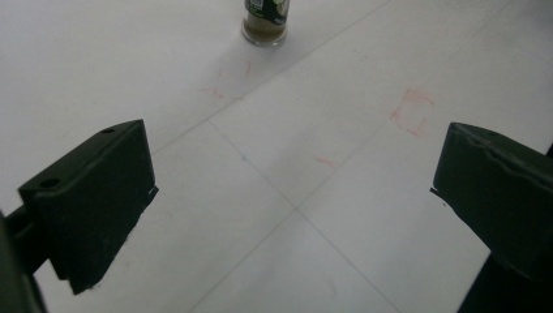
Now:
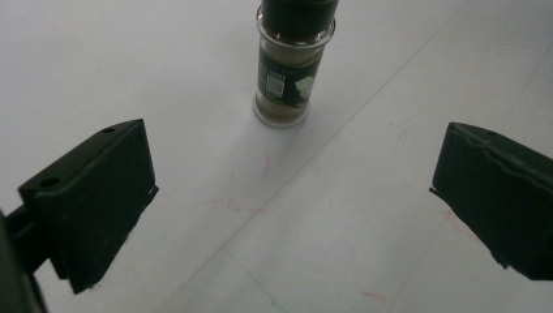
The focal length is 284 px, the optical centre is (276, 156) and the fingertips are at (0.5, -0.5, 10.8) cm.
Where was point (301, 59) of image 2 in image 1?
out of view
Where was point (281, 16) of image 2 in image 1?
out of view
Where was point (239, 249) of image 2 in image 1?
[219, 122]
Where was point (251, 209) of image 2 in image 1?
[232, 97]
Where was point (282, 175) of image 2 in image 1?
[260, 77]
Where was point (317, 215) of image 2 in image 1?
[285, 106]
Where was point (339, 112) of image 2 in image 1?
[313, 39]
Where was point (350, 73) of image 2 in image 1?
[325, 13]
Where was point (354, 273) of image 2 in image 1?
[310, 145]
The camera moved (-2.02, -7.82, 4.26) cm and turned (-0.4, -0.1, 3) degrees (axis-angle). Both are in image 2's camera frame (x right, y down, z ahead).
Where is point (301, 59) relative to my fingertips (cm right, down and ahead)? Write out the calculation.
In image 1: out of view, so can't triangulate
Depth by eye ~ 15.4 cm
Right of the camera = (x - centre x) * depth / focal length = (301 - 276) * 15.4 / 284 = 1.4 cm
Down from the camera = (y - centre y) * depth / focal length = (59 - 156) * 15.4 / 284 = -5.3 cm
Offset = (right, down, depth) - fingertips = (1.4, -5.3, 15.4) - (0.5, -0.5, 10.8) = (0.9, -4.8, 4.6) cm
Would the fingertips close on that exact spot? no
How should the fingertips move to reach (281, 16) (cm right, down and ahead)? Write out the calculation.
In image 1: out of view, so can't triangulate
Depth by eye ~ 13.6 cm
Right of the camera = (x - centre x) * depth / focal length = (281 - 276) * 13.6 / 284 = 0.2 cm
Down from the camera = (y - centre y) * depth / focal length = (16 - 156) * 13.6 / 284 = -6.7 cm
Offset = (right, down, depth) - fingertips = (0.2, -6.7, 13.6) - (0.5, -0.5, 10.8) = (-0.3, -6.2, 2.8) cm
Would the fingertips close on that exact spot? no
